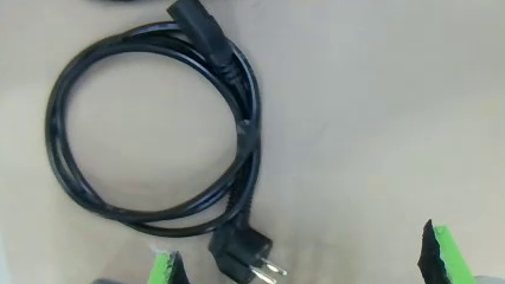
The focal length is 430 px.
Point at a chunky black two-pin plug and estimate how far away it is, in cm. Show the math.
Pixel: (237, 246)
Edge pixels: (229, 222), (256, 276)
Size in pixels = √((256 - 229)² + (276 - 222)²) = 60 px
True size ≈ 4.0 cm
Distance from the camera = focal length × true size / size in pixels = 430 × 4.0 / 60 = 28.7 cm
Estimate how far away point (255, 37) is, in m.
0.26
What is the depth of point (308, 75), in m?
0.27
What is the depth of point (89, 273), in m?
0.31
